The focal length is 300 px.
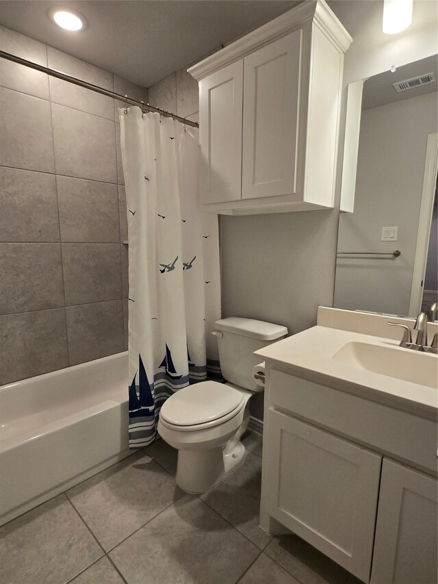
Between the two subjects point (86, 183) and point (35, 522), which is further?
point (86, 183)

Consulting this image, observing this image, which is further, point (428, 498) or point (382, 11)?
point (382, 11)

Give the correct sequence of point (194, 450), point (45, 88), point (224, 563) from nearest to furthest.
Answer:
1. point (224, 563)
2. point (194, 450)
3. point (45, 88)

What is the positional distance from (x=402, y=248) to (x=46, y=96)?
2.23 meters

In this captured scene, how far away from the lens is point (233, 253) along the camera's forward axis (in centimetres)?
195

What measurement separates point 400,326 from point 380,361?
0.56 ft

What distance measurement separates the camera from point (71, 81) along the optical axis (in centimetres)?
136

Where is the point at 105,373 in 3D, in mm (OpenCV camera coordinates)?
(-852, 613, 2229)

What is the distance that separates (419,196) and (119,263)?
1960 millimetres

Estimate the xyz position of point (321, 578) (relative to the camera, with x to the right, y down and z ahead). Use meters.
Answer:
(0.39, 1.07, 1.11)

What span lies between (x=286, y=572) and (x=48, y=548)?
0.96 m

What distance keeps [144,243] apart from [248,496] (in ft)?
4.59

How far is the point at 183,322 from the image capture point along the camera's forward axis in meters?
1.81

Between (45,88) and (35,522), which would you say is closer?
(35,522)

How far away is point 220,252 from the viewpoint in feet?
6.56

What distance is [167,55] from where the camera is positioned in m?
1.93

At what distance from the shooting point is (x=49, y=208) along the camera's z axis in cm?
194

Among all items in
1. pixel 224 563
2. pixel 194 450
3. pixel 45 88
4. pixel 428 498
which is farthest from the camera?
pixel 45 88

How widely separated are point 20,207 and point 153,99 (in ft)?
4.38

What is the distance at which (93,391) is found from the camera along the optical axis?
2162 mm

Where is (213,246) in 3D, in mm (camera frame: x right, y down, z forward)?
(-38, -299, 1935)

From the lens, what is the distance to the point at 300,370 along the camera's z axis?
1.01 metres

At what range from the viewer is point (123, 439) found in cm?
169
